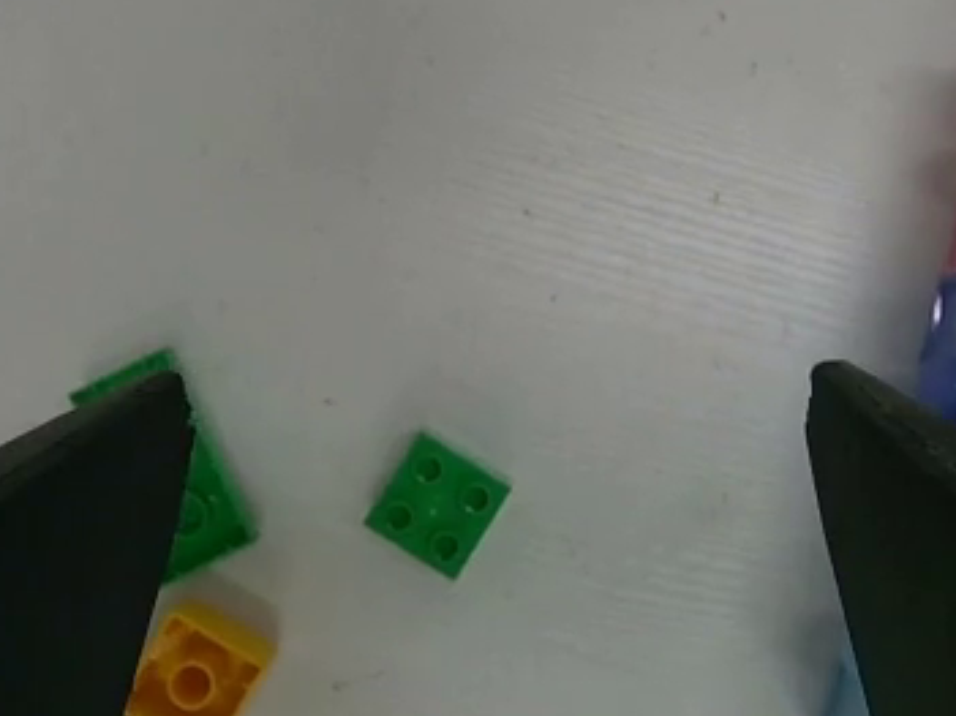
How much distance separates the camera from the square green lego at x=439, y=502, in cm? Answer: 31.5 cm.
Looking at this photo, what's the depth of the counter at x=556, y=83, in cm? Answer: 34.3 cm.
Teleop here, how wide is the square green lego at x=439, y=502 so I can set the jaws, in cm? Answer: 3.1 cm.
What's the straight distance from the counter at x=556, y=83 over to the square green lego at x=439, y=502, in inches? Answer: 5.3 in.
